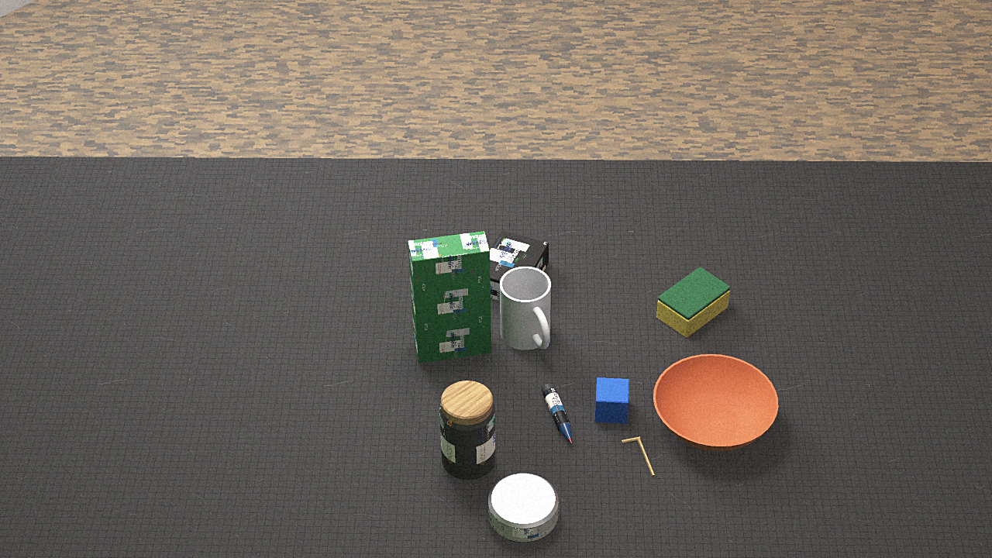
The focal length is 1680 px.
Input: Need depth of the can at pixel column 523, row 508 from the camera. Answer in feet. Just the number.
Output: 6.6
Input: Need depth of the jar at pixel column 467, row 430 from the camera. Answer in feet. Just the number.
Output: 6.6
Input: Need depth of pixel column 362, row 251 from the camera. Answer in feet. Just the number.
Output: 7.9
